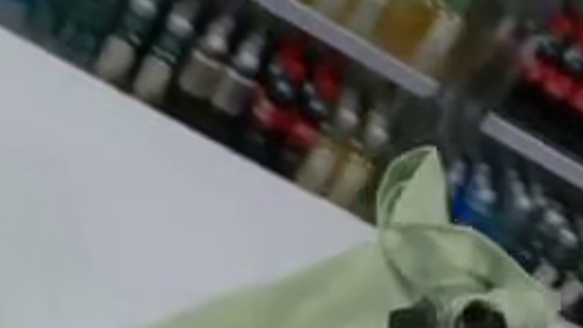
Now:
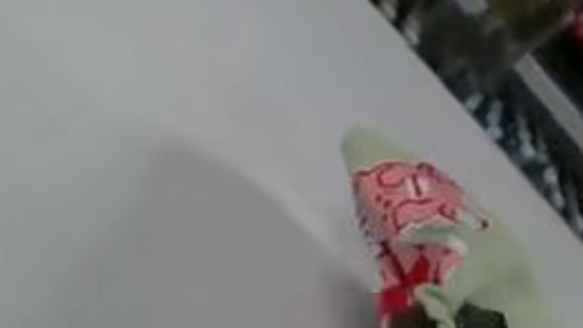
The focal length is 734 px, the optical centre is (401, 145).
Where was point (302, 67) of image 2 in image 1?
[189, 287]
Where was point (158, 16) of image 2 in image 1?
[25, 314]
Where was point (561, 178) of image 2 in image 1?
[567, 215]
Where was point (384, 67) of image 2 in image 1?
[287, 238]
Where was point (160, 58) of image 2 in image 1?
out of view
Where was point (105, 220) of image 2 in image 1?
out of view
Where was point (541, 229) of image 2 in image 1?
hidden
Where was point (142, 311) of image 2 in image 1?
out of view
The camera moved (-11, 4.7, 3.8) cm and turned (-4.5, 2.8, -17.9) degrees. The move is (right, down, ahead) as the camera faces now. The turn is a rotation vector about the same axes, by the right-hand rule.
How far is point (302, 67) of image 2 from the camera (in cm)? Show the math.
In image 1: (189, 287)
Lens distortion: small
Corrected for the turn = (189, 287) rotated by (4.5, -2.8, 17.9) degrees = (127, 153)
Disparity in x = 127 - 302 = -175 px
Pixels from centre = 127 - 401 = -274 px
Depth = (focal length · move right - pixels from centre · move ahead) / disparity = (734 · (-11) - (-274) · 3.8) / (-175) = (-8074 - (-1041.2)) / (-175) = -7032.8 / (-175) = 40.2 cm
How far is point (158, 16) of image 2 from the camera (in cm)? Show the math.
In image 1: (25, 314)
Lens distortion: small
Corrected for the turn = (25, 314) rotated by (4.5, -2.8, 17.9) degrees = (-43, 128)
Disparity in x = -43 - 158 = -201 px
Pixels from centre = -43 - 401 = -444 px
Depth = (focal length · move right - pixels from centre · move ahead) / disparity = (734 · (-11) - (-444) · 3.8) / (-201) = (-8074 - (-1687.2)) / (-201) = -6386.8 / (-201) = 31.8 cm
